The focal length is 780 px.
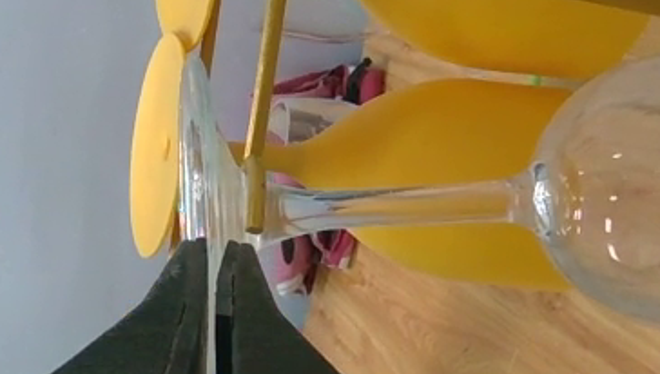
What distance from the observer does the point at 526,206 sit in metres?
0.193

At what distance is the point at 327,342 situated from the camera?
3.066 ft

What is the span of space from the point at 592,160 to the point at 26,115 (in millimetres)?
782

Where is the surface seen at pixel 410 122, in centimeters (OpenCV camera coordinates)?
(2.8, -2.3, 27.7)

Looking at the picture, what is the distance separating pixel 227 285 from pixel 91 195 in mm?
838

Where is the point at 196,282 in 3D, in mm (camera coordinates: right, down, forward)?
(-20, 14, 114)

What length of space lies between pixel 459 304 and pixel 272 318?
0.606 m

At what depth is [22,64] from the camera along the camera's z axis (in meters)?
0.835

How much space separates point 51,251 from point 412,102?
0.731 m

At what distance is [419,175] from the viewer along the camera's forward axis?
0.865 feet

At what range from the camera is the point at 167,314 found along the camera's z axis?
3.96 inches

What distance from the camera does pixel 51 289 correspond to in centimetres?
92.5

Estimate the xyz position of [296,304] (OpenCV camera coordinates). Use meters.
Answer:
(-0.046, 0.152, 1.032)

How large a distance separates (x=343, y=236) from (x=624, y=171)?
0.702m

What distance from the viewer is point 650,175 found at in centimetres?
18.7

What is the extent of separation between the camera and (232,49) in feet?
3.030

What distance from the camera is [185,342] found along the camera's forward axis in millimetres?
92
